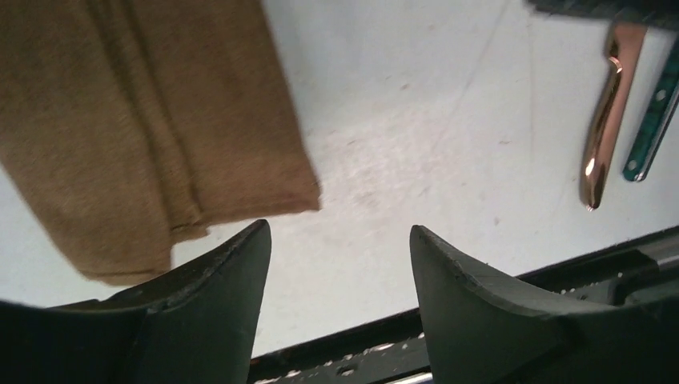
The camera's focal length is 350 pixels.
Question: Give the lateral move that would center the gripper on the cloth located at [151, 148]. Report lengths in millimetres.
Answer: Best guess: 101 millimetres left.

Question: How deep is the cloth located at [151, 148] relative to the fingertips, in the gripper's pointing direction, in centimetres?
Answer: The cloth located at [151, 148] is 5.6 centimetres ahead.

